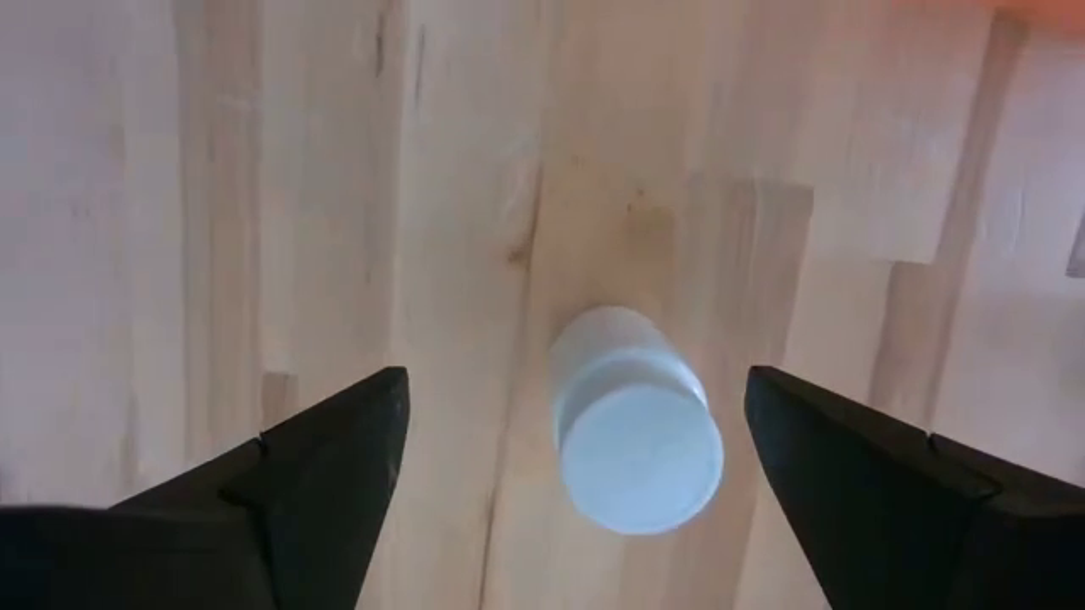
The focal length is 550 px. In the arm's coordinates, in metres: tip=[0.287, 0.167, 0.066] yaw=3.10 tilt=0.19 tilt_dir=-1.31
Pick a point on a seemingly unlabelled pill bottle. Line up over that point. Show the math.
Seemingly unlabelled pill bottle: at (633, 419)
Where the gripper would land: (590, 371)
Offset right in the image ≈ 0.008 m
Offset up in the image ≈ -0.007 m
Image right, in the arm's axes = (cos(yaw), sin(yaw)) = (cos(3.10), sin(3.10)) = (-0.999, 0.042)
Image up, in the arm's axes = (-sin(yaw), cos(yaw)) = (-0.042, -0.999)
Move = offset right × image right + offset up × image up = 0.008 × (-0.999, 0.042) + (-0.007) × (-0.042, -0.999) = (-0.008, 0.007) m
New position = tip + move = (0.287, 0.167) + (-0.008, 0.007) = (0.279, 0.174) m
Distance to move = √((-0.008)² + 0.007²) = 0.011 m
Lined up already (within 0.02 m)? 0.011 < 0.02, so yes
